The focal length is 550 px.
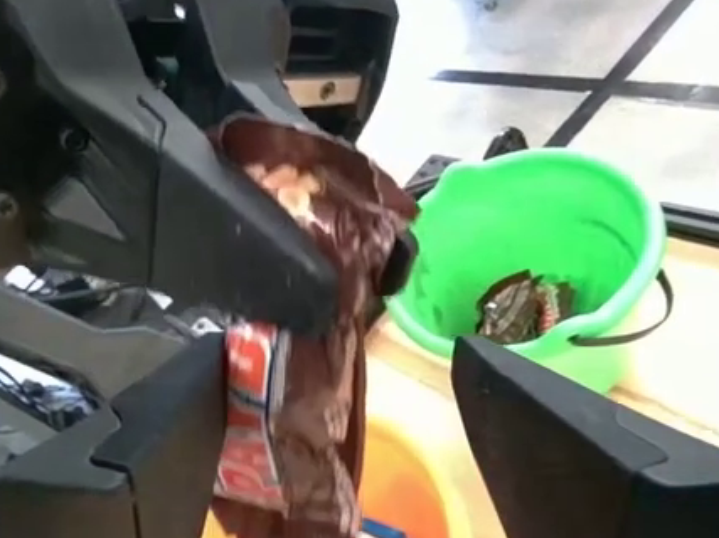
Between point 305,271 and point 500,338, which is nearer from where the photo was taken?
point 305,271

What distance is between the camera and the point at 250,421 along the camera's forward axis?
0.309 feet

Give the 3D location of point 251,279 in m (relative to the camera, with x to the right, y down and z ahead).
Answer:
(-0.017, 0.002, 0.085)

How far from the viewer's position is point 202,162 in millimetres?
87

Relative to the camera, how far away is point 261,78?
116 millimetres

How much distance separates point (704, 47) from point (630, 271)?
1.85 meters

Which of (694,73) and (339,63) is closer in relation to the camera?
(339,63)

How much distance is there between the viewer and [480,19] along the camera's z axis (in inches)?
103.33

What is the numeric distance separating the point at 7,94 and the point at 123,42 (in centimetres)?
2.3

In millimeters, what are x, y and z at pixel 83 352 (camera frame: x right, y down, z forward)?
(-208, 63, 393)

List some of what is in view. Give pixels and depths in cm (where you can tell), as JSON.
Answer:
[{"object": "green bucket", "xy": [536, 249], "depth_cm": 43.8}, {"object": "dark brown candy", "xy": [317, 397], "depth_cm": 9.2}, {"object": "orange bucket", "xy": [418, 495]}]

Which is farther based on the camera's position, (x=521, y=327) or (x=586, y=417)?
(x=521, y=327)

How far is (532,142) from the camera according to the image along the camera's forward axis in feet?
6.24

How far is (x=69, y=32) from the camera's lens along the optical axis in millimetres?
89

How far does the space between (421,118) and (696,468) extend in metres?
2.35

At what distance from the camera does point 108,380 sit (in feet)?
1.29

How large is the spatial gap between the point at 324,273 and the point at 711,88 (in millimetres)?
1997

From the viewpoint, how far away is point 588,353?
32.1 cm
